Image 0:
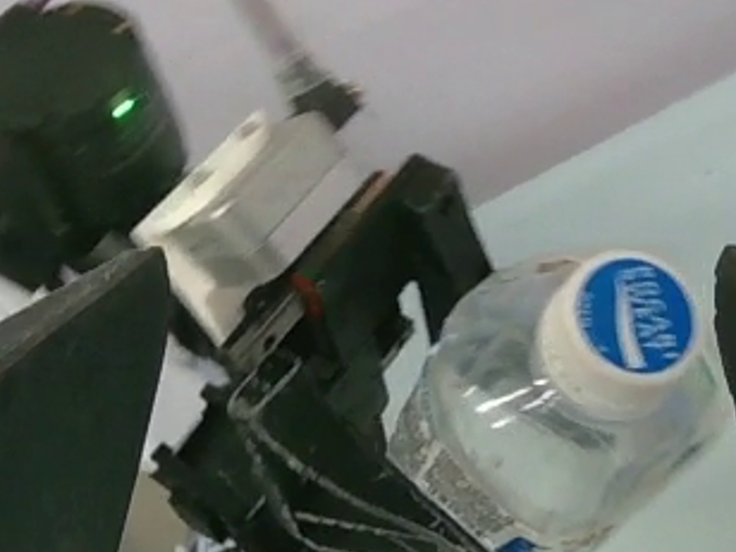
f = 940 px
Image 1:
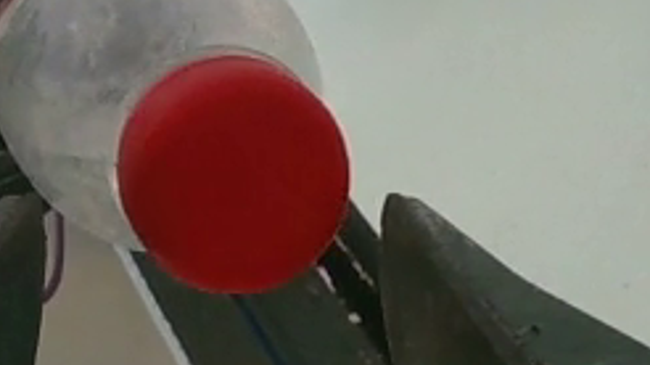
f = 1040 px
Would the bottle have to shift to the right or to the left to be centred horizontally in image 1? Right.
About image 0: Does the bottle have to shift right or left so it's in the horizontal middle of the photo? Left.
